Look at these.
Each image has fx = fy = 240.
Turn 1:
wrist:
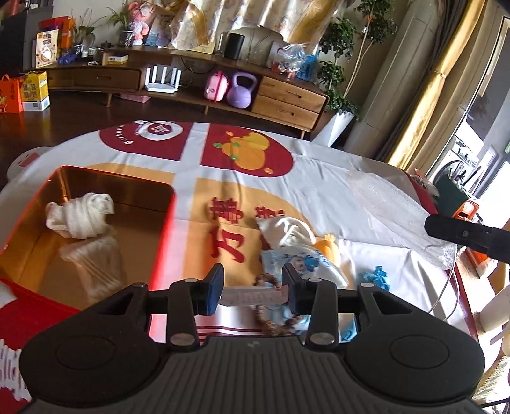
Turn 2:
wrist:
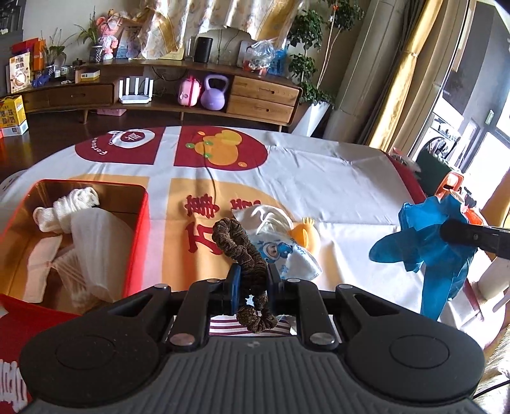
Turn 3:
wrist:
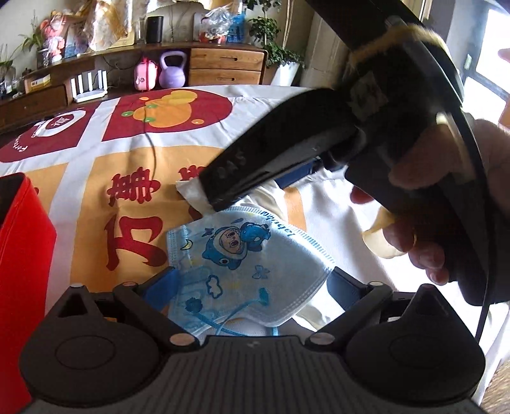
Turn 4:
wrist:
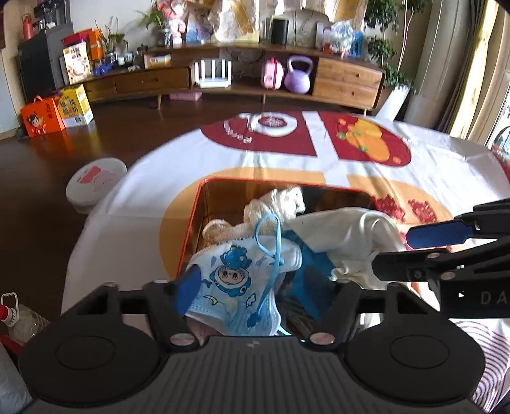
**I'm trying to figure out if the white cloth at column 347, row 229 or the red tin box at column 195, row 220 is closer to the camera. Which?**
white cloth

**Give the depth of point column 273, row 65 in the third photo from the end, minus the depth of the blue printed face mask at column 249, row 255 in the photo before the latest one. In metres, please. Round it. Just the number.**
1.52

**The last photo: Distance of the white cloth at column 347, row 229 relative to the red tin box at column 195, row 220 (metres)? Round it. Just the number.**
0.13

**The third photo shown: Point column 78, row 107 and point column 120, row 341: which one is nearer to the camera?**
point column 120, row 341

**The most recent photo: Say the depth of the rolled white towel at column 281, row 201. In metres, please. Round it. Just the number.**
0.23

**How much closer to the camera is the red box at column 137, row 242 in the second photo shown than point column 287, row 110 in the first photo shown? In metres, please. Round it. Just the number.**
1.42

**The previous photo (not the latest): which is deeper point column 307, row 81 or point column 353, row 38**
point column 307, row 81

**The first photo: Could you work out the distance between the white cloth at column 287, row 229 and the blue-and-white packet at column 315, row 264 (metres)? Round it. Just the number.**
0.08

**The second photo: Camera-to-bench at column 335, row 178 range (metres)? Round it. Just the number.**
0.57

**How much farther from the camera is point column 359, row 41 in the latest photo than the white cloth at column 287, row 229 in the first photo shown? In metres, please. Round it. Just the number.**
1.00

